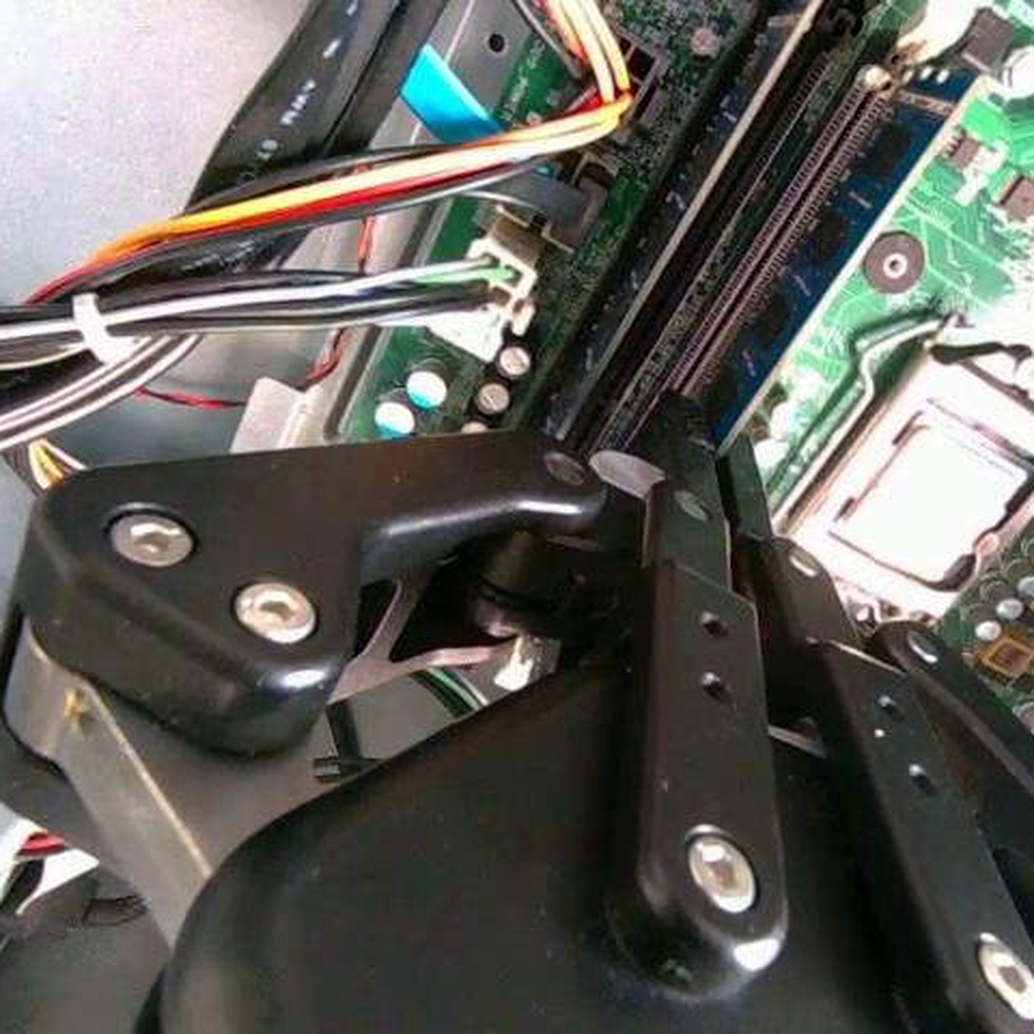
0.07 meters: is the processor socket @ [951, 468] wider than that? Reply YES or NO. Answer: NO
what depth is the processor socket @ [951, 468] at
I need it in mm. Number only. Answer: 184
